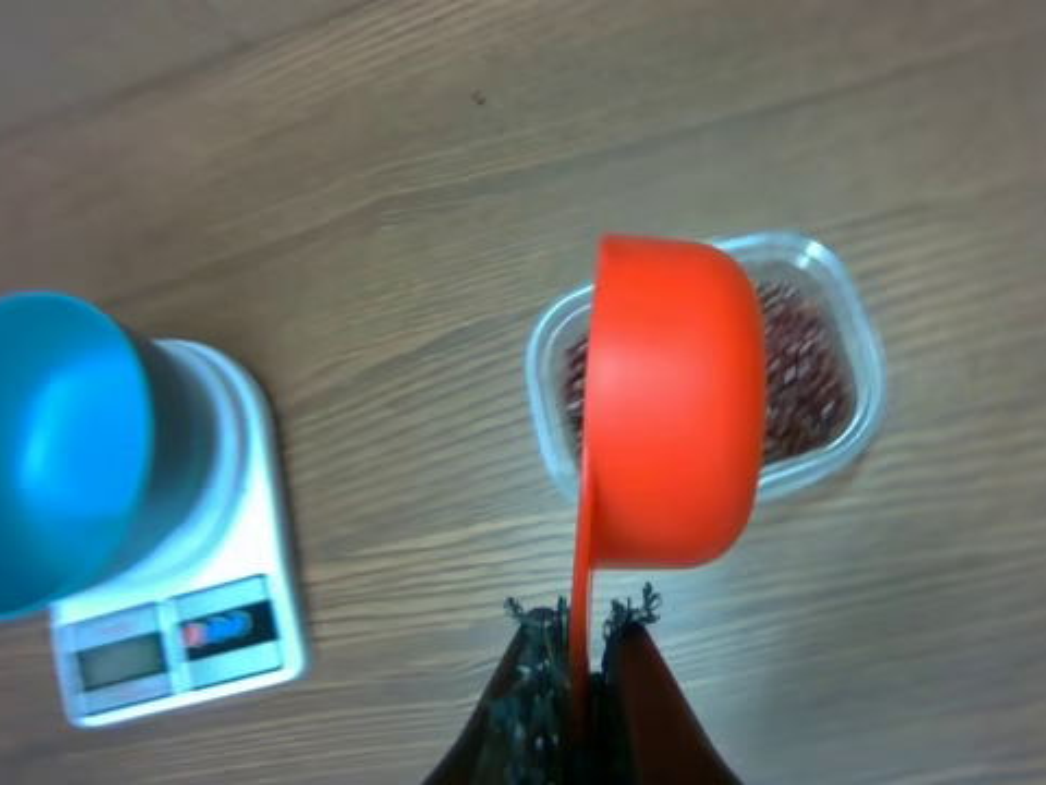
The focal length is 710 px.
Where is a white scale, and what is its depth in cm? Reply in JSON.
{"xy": [179, 635], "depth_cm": 41.1}
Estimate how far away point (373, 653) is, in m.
0.41
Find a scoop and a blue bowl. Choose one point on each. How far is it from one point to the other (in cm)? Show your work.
Scoop: at (674, 382), depth ≈ 9.0 cm
Blue bowl: at (49, 395), depth ≈ 42.2 cm
Gap in the image plane ≈ 34.3 cm
Depth gap = 42.2 - 9.0 = 33.2 cm
Total distance = √(gap in the image plane² + depth gap²) = √(34.3² + 33.2²) = 47.7 cm
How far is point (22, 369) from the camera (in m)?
0.41
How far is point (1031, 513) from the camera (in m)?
0.35
